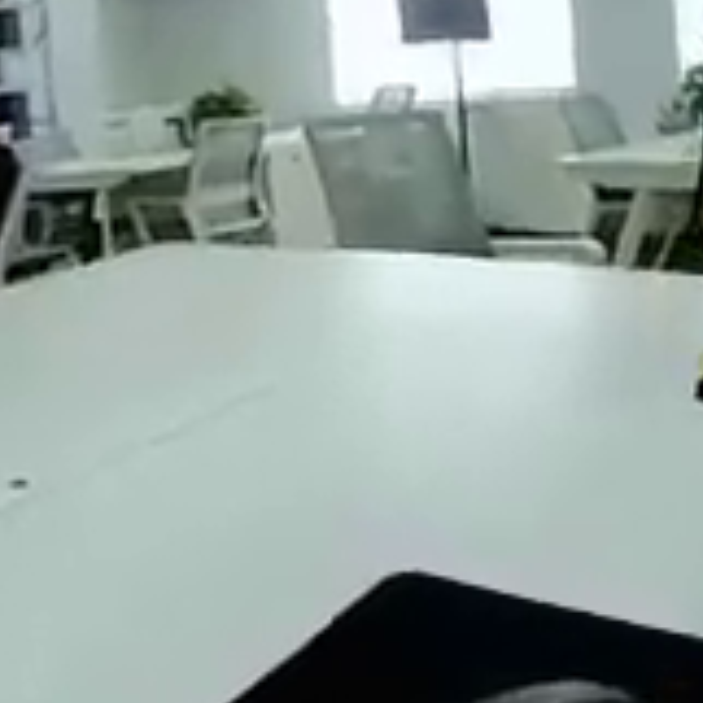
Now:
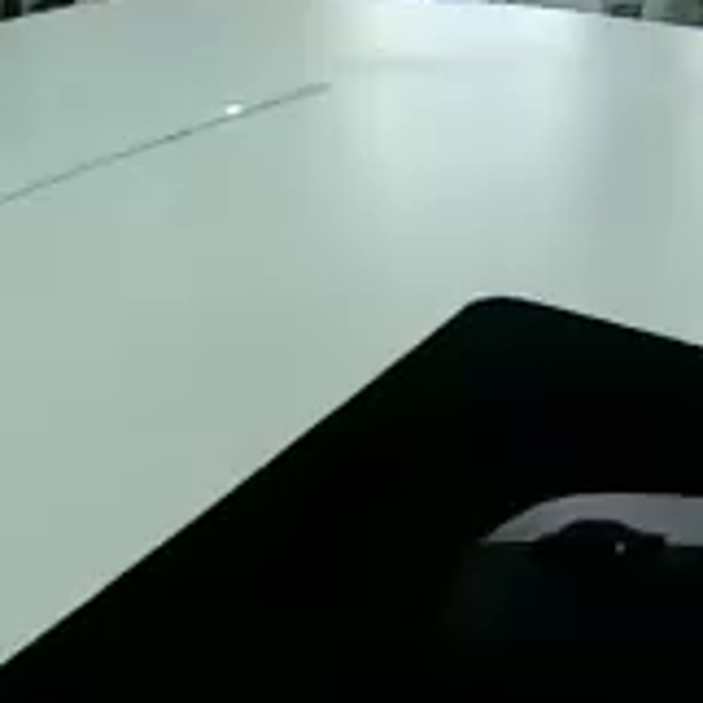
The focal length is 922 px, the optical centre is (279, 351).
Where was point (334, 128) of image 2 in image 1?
[316, 418]
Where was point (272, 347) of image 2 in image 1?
[260, 614]
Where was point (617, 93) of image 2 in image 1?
[553, 364]
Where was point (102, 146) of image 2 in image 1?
[136, 435]
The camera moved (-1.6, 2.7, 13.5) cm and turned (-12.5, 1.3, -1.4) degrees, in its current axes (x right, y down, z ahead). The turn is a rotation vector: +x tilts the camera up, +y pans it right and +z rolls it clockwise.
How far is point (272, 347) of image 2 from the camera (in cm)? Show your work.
Same point in image 1: (260, 614)
Lens distortion: too large to triangulate
Depth by eye ≈ 25.6 cm
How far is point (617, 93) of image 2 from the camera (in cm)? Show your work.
Same point in image 1: (553, 364)
Lens distortion: too large to triangulate
Depth by eye ≈ 52.6 cm
